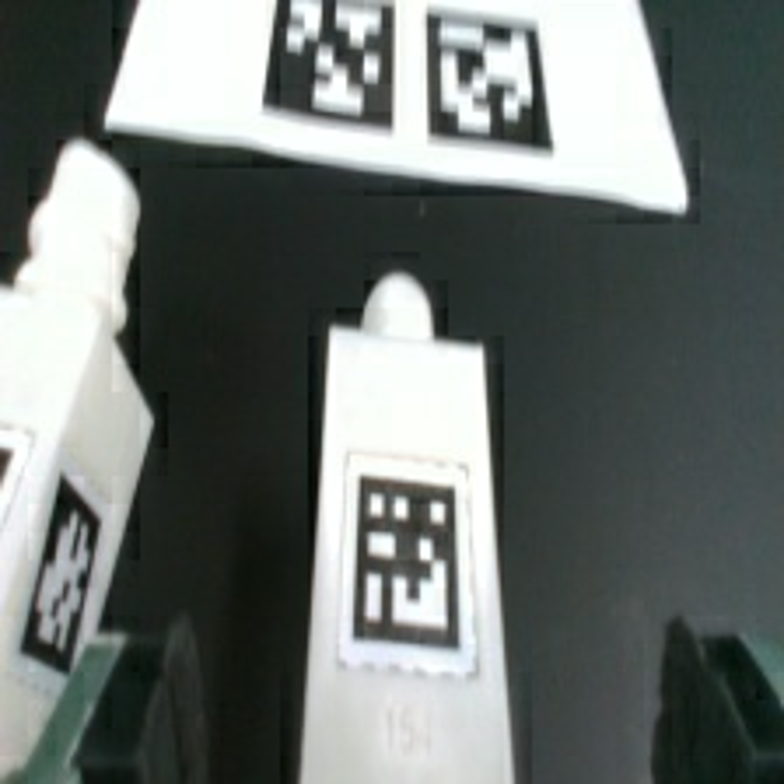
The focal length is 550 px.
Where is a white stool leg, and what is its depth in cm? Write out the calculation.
Location: (414, 509)
Endpoints: (320, 528), (491, 528)
Size in pixels = 491 − 320 = 171 px
True size ≈ 3.4 cm
Depth = focal length × true size ÷ size in pixels = 550 × 3.4 ÷ 171 = 10.9 cm
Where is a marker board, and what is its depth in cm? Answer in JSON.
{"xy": [386, 89], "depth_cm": 21.6}
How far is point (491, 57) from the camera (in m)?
0.231
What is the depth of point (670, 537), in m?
0.154
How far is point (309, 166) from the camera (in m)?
0.196
